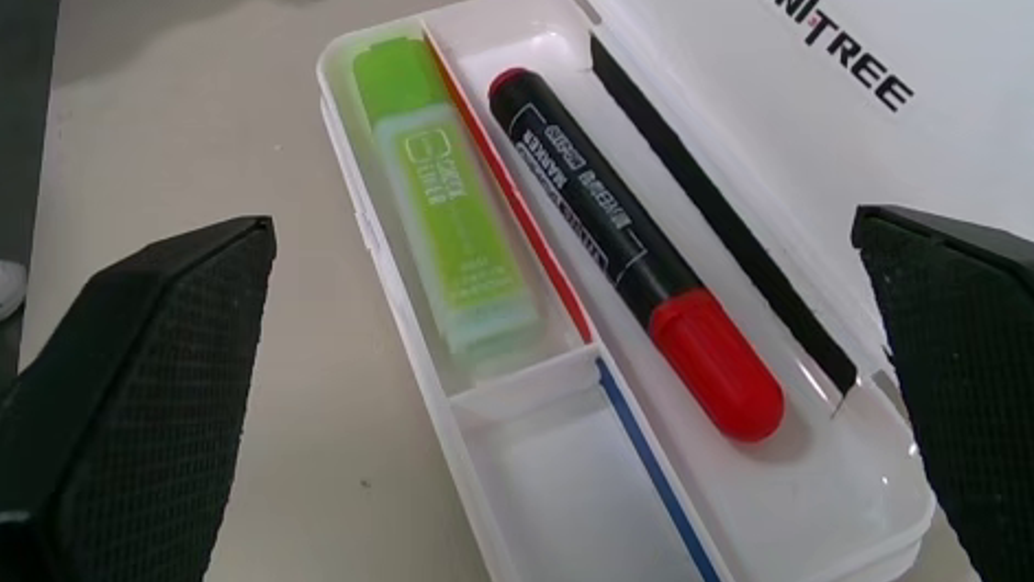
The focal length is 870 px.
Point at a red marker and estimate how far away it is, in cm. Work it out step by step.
Location: (677, 310)
Edge pixels: (609, 274), (662, 234)
Apparent size = √((662 - 609)² + (274 - 234)²) = 66 px
Real size ≈ 1.6 cm
Distance = focal length · real size / apparent size = 870 · 1.6 / 66 = 21.1 cm
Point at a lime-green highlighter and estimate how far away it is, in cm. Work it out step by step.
Location: (468, 266)
Edge pixels: (401, 218), (485, 185)
Apparent size = √((485 - 401)² + (218 - 185)²) = 90 px
Real size ≈ 2.3 cm
Distance = focal length · real size / apparent size = 870 · 2.3 / 90 = 22.2 cm
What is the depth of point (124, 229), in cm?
24.3
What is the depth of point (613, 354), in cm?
20.2
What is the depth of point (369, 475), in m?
0.188
